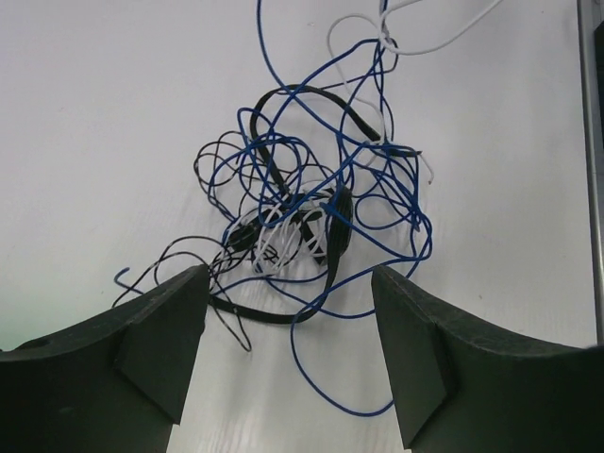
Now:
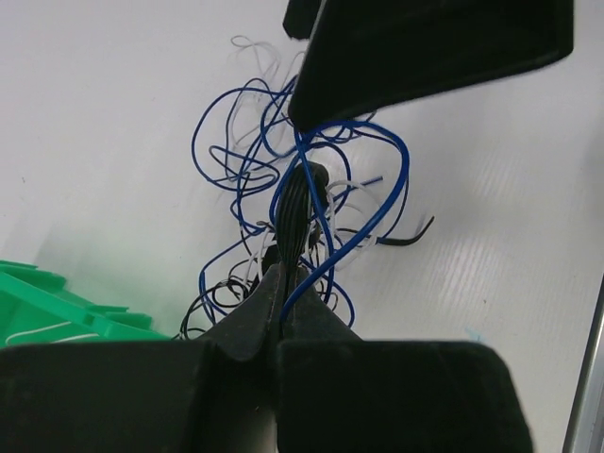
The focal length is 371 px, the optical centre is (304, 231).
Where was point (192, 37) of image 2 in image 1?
[109, 44]
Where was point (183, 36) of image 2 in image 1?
[99, 43]
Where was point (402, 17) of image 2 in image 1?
moved
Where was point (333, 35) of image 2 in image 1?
moved
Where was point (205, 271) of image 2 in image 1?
hidden
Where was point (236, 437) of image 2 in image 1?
on the gripper
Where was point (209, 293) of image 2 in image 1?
hidden
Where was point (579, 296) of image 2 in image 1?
[576, 279]
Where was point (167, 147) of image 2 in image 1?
[81, 162]
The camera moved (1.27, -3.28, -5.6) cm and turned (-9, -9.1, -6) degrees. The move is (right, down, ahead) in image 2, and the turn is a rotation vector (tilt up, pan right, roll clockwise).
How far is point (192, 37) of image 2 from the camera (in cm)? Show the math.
Same point in image 1: (109, 44)
Lens distortion: small
Without the rotation = (109, 44) rotated by (9, 9.1, 6) degrees = (188, -38)
Disparity in y = -38 - 37 = -75 px
Pixels from centre = -38 - 231 = -269 px
Depth = (focal length * move down - pixels from centre * move ahead) / disparity = (371 * (-3.28) - (-269) * (-5.6)) / (-75) = (-1216.88 - 1506.4) / (-75) = -2723.28 / (-75) = 36.3 cm
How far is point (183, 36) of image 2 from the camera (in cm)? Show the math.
Same point in image 1: (99, 43)
Lens distortion: small
Without the rotation = (99, 43) rotated by (9, 9.1, 6) degrees = (178, -39)
Disparity in y = -39 - 36 = -75 px
Pixels from centre = -39 - 231 = -270 px
Depth = (focal length * move down - pixels from centre * move ahead) / disparity = (371 * (-3.28) - (-270) * (-5.6)) / (-75) = (-1216.88 - 1512) / (-75) = -2728.88 / (-75) = 36.4 cm
